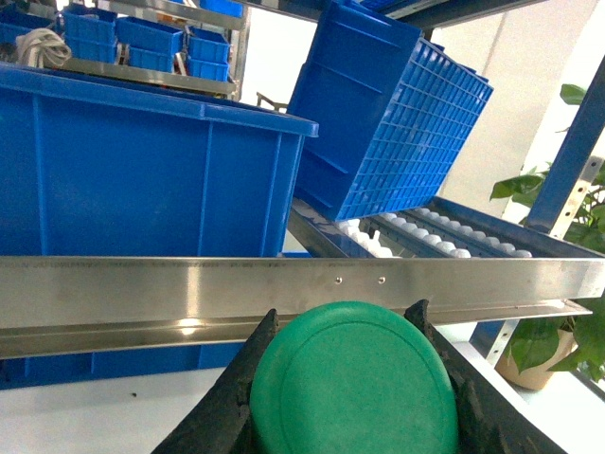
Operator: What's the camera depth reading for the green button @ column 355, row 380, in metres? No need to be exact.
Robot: 0.07 m.
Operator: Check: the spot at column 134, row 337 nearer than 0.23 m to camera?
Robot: No.
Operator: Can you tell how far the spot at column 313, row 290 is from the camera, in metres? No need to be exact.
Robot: 0.42 m.
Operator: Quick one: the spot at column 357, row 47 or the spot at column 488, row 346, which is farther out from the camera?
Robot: The spot at column 488, row 346.
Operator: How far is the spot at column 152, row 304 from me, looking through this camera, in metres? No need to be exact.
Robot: 0.36 m.
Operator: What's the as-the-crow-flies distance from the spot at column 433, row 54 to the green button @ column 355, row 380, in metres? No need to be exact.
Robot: 0.69 m.
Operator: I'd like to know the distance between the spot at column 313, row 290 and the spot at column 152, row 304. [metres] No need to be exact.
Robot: 0.17 m.
